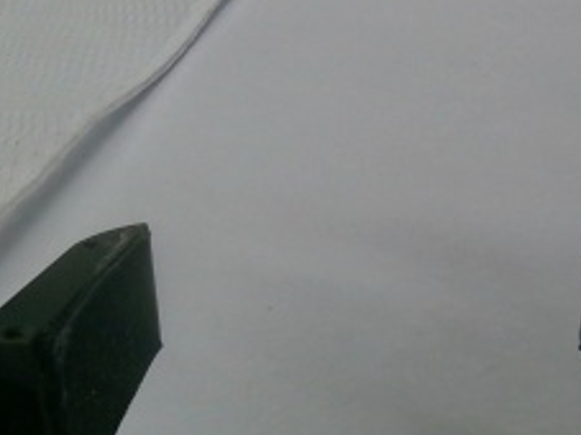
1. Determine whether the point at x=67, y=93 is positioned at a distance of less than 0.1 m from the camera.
no
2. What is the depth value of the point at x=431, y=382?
Estimated at 0.15 m.
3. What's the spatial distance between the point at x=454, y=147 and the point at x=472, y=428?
Around 0.11 m, point to point.
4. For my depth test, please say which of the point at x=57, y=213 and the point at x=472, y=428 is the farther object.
It would be the point at x=57, y=213.
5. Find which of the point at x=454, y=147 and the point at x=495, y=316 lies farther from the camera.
It would be the point at x=454, y=147.
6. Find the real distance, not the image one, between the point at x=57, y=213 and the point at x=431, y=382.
I get 0.15 m.
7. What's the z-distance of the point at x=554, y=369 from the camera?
Maybe 0.14 m.
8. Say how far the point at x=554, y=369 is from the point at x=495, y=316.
About 0.02 m.
